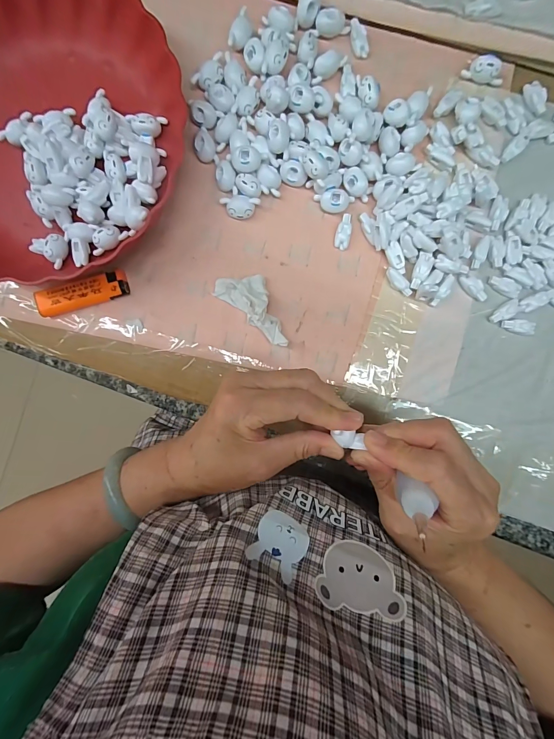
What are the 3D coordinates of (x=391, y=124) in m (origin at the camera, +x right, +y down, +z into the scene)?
(0.096, -0.206, 0.278)

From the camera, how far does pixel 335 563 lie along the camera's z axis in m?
0.198

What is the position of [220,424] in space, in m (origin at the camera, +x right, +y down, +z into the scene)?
(-0.034, 0.033, 0.203)

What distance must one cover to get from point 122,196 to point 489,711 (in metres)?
0.414

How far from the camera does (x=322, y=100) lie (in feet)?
0.909

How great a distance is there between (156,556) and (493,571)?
0.792 feet

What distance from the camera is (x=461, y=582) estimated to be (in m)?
0.242

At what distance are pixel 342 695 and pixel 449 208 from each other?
1.015ft

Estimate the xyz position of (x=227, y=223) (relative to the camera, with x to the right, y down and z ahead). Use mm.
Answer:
(-45, -133, 302)

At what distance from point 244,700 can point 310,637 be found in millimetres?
37

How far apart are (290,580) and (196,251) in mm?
267

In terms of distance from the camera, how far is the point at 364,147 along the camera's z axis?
0.279m

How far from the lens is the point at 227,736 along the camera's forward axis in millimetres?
120

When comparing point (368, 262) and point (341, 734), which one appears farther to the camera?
point (368, 262)

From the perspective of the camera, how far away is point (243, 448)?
0.688 feet

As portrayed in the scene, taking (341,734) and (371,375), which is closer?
(341,734)

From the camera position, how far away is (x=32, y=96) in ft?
1.016

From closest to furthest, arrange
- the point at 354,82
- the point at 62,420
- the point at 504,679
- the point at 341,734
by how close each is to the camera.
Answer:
the point at 341,734 → the point at 504,679 → the point at 354,82 → the point at 62,420

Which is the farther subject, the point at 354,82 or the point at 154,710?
the point at 354,82

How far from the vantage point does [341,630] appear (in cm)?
17.1

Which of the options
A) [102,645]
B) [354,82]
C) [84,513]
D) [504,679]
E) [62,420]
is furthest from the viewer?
[62,420]

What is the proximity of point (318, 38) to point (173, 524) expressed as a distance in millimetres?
405

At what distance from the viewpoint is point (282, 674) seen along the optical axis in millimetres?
138
